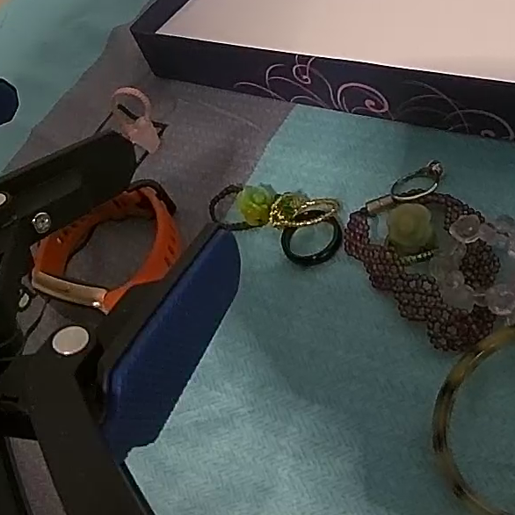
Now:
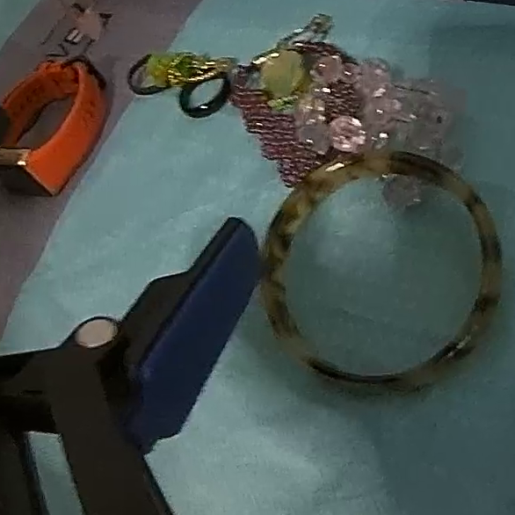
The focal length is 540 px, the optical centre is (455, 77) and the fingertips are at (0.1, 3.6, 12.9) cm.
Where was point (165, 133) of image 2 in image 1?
[270, 279]
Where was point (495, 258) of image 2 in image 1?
out of view
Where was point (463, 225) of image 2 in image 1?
out of view
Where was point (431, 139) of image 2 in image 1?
out of view
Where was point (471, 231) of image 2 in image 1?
out of view
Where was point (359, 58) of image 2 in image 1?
[488, 214]
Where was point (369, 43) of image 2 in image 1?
[493, 196]
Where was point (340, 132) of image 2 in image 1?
[501, 299]
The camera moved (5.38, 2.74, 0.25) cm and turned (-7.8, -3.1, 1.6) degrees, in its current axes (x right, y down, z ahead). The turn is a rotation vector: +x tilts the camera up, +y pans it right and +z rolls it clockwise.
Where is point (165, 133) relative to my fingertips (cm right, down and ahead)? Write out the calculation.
Same point in image 1: (270, 279)
Lens distortion: too large to triangulate
Estimated depth ≈ 17.9 cm
Right of the camera ≈ -10.8 cm
Down from the camera ≈ 2.1 cm
Offset = (right, down, depth) - fingertips = (-10.8, 2.1, 17.9) - (0.1, 3.6, 12.9) = (-10.9, -1.5, 5.0) cm
Between the fingers? no
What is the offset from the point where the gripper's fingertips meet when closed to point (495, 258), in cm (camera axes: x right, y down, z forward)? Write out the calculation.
Same point in image 1: out of view, so can't triangulate
Estimated depth ≈ 12.0 cm
Right of the camera ≈ 0.9 cm
Down from the camera ≈ 4.2 cm
Offset = (right, down, depth) - fingertips = (0.9, 4.2, 12.0) - (0.1, 3.6, 12.9) = (0.8, 0.6, -0.9) cm
Between the fingers? yes
